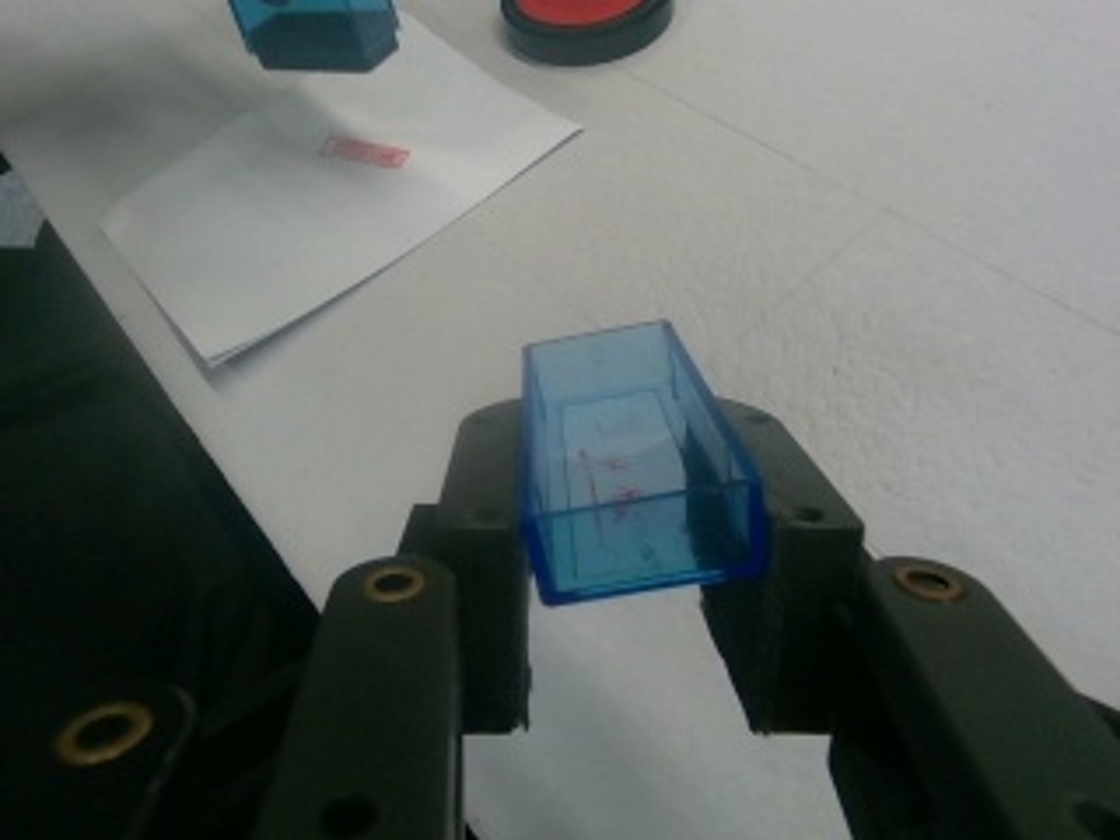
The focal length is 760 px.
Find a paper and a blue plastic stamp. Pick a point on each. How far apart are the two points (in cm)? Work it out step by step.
Paper: at (341, 173), depth: about 27.7 cm
Blue plastic stamp: at (642, 516), depth: about 7.8 cm
Difference across the image: about 13.1 cm
Depth difference = 27.7 - 7.8 = 19.9 cm
Total distance = sqrt(difference across the image^2 + depth difference^2) = sqrt(13.1^2 + 19.9^2) = 23.8 cm
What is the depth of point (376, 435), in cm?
21.7
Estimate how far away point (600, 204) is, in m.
0.252
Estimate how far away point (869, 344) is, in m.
0.209
